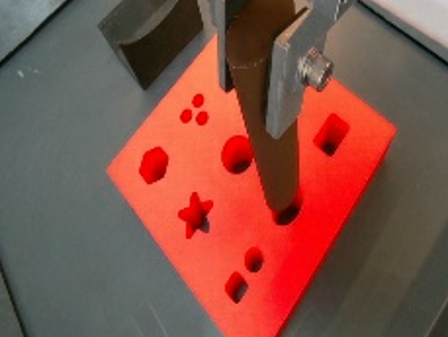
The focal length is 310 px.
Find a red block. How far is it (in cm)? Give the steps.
Pixel: (190, 173)
Opposite edges: (138, 130), (329, 246)
Span in the image = sqrt((329 - 138)^2 + (246 - 130)^2) = 223 px
True span: about 23.3 cm
Distance from the camera = focal length * true span / span in the image = 310 * 23.3 / 223 = 32.4 cm
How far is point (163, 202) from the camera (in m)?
0.327
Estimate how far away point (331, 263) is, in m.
0.327
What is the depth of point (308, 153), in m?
0.320
